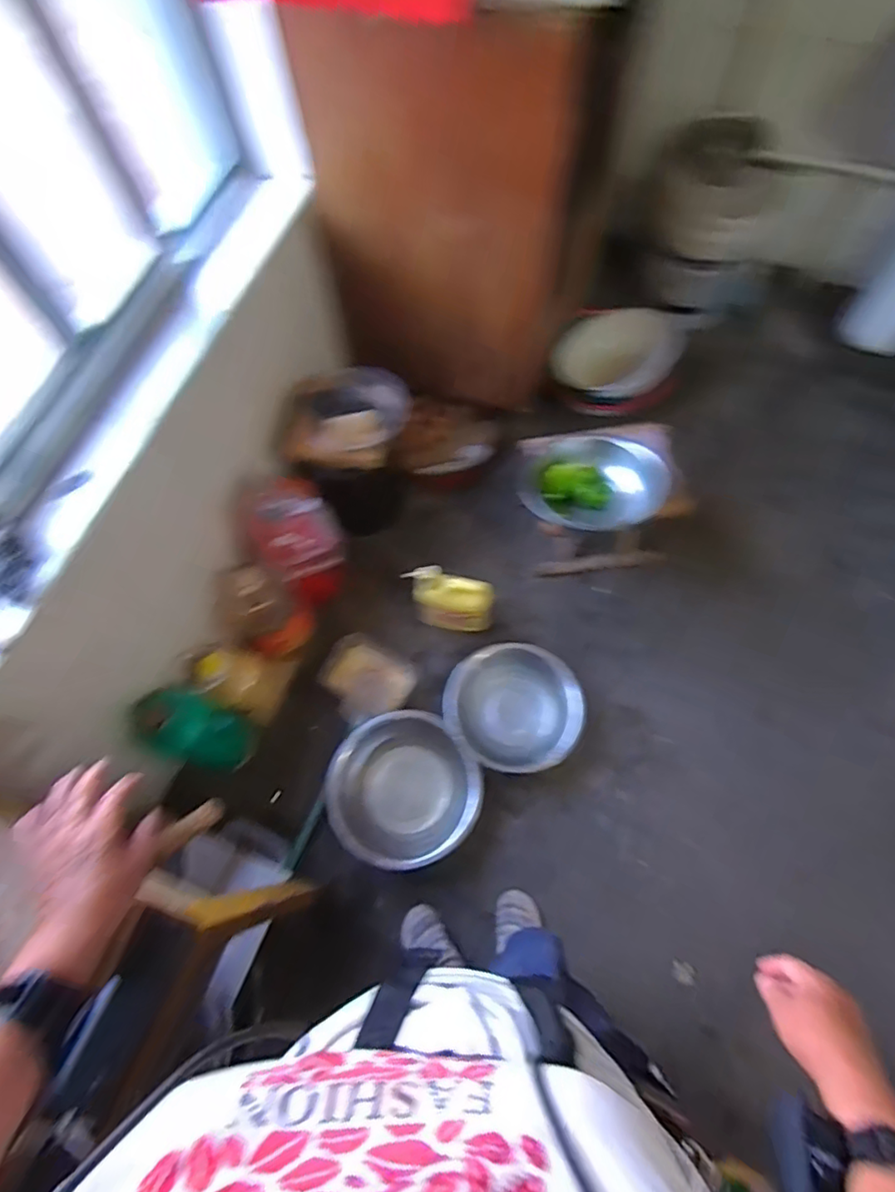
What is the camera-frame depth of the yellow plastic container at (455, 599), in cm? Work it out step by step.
Edge pixels: (404, 575), (494, 597)
Real size across the line of sight ~ 20.5 cm
Apparent size = sqrt((494 - 404)**2 + (597 - 575)**2) = 93 px
Focal length ~ 580 px
Depth = focal length * real size / apparent size = 580 * 20.5 / 93 = 127.8 cm
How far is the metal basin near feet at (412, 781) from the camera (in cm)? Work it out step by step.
Edge pixels: (403, 709), (403, 872)
Real size across the line of sight ~ 35.4 cm
Apparent size = 872 - 709 = 163 px
Depth = focal length * real size / apparent size = 580 * 35.4 / 163 = 126.0 cm
